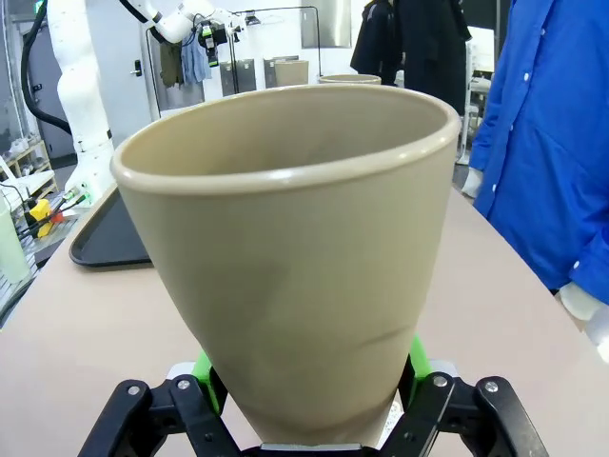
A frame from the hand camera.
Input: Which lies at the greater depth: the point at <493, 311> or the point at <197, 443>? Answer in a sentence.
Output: Depth comparison of the point at <493, 311> and the point at <197, 443>: the farther is the point at <493, 311>.
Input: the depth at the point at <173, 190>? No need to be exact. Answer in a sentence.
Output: The distance between the lens and the point at <173, 190> is 53 millimeters.
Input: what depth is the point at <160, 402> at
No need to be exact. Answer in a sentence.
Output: The distance from the camera to the point at <160, 402> is 90 millimeters.
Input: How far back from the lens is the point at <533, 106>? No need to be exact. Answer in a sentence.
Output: Along the camera's viewing axis, the point at <533, 106> is 422 millimeters out.
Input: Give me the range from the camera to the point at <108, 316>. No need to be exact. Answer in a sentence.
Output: From where the picture was taken, the point at <108, 316> is about 295 millimeters away.
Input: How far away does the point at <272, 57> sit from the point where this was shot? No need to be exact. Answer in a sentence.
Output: Along the camera's viewing axis, the point at <272, 57> is 3666 millimeters out.
